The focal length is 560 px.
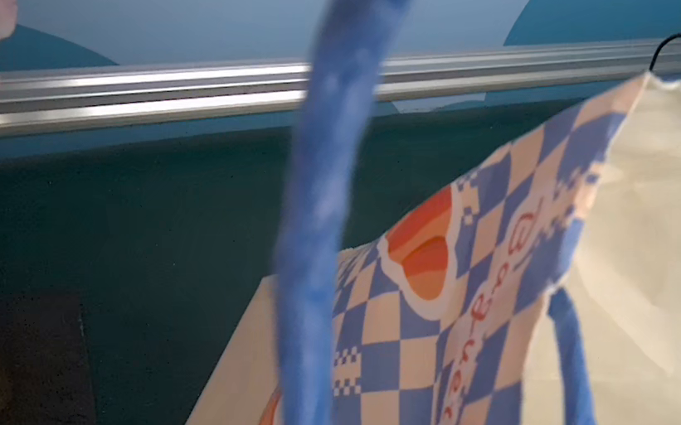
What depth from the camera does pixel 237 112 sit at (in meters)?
0.557

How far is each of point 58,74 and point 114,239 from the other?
0.121 meters

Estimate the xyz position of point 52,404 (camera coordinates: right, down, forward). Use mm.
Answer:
(-193, 127, 411)

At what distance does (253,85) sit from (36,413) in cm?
30.1

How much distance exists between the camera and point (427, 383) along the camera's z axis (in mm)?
115

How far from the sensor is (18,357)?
16.93 inches

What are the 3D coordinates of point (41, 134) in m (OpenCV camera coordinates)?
(-0.244, -0.053, 0.557)

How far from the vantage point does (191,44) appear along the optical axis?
0.557m

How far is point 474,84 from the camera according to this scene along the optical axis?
2.069 feet

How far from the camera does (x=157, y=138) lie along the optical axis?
57.3 cm

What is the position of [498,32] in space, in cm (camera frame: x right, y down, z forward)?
(17.8, -18.1, 64.0)

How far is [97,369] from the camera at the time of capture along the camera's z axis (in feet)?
1.419

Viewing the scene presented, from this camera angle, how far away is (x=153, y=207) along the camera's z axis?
0.526 metres

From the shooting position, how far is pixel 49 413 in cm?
40.6

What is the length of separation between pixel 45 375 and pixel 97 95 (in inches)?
8.17

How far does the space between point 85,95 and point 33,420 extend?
0.235 metres
